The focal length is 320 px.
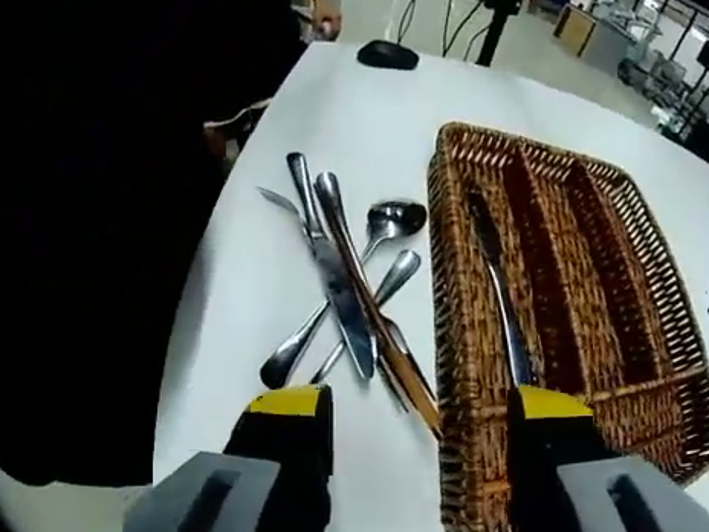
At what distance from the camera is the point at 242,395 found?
197mm

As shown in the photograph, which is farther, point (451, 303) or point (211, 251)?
point (211, 251)

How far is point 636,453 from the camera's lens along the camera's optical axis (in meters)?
0.155

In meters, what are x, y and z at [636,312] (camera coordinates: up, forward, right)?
(-0.045, 0.190, 0.230)

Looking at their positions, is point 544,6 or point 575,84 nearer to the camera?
point 575,84

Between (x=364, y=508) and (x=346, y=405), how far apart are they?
0.235ft

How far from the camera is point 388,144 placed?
333mm

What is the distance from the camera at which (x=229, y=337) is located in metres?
0.217

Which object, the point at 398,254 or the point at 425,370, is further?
the point at 398,254

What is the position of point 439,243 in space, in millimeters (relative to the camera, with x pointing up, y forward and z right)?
(17, 244, 66)

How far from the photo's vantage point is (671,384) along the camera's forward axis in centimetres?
16.3

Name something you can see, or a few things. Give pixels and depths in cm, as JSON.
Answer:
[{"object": "stand", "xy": [495, 29], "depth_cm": 55.1}, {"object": "black mouse", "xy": [388, 54], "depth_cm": 42.4}]

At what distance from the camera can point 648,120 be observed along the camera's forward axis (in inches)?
98.18

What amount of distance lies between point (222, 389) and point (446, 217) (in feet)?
0.665

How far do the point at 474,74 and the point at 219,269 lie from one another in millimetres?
509

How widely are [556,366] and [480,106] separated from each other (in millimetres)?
375

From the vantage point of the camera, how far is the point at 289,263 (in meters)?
0.250

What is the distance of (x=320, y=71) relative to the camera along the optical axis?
16.49 inches
